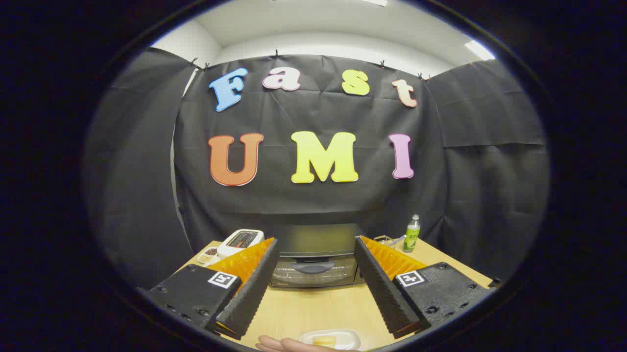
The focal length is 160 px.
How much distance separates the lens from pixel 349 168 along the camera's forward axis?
0.823 m

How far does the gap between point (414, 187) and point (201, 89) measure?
5.419ft

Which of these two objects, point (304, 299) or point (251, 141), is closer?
point (304, 299)

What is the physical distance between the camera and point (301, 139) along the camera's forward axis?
2.678 feet

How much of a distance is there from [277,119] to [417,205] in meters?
1.030

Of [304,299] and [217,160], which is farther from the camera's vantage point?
[217,160]

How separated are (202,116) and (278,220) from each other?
0.876 metres

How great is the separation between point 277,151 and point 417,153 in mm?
852

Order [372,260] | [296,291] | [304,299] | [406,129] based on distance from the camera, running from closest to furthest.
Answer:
[372,260] → [304,299] → [296,291] → [406,129]

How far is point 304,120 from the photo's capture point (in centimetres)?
82.7

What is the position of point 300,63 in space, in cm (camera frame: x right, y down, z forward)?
(-12.0, -96.9, 81.9)

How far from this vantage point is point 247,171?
760 millimetres

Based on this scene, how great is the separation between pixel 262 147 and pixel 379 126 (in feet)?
2.266

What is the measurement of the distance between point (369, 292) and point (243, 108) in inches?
45.87

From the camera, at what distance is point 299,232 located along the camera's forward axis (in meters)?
0.534

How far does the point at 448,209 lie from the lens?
836 mm

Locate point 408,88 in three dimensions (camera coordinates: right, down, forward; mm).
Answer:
(713, -843, 879)

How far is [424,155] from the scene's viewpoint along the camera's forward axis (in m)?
0.874

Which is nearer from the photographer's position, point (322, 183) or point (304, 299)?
point (304, 299)

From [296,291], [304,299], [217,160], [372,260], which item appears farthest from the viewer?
[217,160]

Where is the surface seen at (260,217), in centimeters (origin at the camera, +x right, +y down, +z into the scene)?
(-28.3, 19.9, 75.2)

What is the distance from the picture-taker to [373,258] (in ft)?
0.334

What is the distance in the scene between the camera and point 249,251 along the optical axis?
11.4 centimetres
